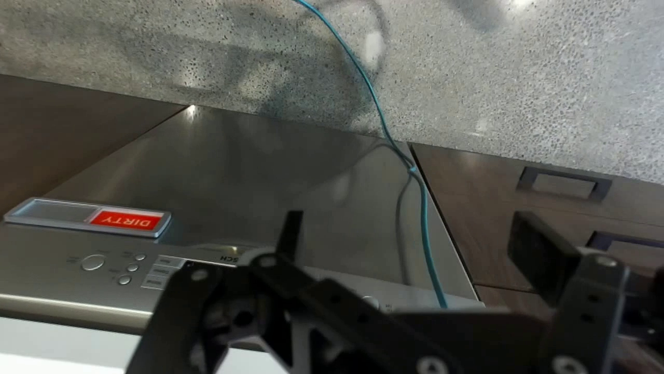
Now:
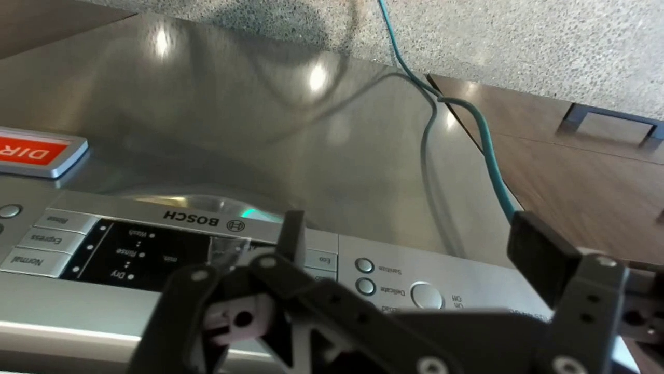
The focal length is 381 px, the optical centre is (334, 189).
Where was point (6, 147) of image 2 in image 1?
[127, 219]
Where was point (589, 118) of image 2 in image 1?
[540, 179]
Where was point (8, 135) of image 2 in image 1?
[125, 212]
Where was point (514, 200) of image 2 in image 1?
[452, 246]
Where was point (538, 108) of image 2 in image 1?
[500, 170]
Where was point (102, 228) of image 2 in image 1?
[188, 265]
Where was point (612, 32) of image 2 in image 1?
[562, 106]
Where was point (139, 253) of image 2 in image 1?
hidden
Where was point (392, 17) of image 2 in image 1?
[381, 100]
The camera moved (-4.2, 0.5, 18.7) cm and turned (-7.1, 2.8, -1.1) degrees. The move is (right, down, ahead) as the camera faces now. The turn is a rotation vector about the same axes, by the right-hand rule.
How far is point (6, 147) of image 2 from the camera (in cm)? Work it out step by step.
Match in image 1: (127, 219)
Lens distortion: small
Without the rotation = (127, 219) rotated by (7.1, -2.8, 1.1) degrees = (102, 168)
Shift in x = 102 - 6 = 96 px
Pixels from centre = 102 - 334 = -232 px
Depth = (focal length · move right - pixels from centre · move ahead) / shift = (381 · (-4.2) - (-232) · 18.7) / 96 = (-1600.2 - (-4338.4)) / 96 = 2738.2 / 96 = 28.5 cm
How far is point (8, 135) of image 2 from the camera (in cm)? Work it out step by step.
Match in image 1: (125, 212)
Lens distortion: small
Without the rotation = (125, 212) rotated by (7.1, -2.8, 1.1) degrees = (100, 160)
Shift in x = 100 - 8 = 92 px
Pixels from centre = 100 - 334 = -234 px
Depth = (focal length · move right - pixels from centre · move ahead) / shift = (381 · (-4.2) - (-234) · 18.7) / 92 = (-1600.2 - (-4375.8)) / 92 = 2775.6 / 92 = 30.2 cm
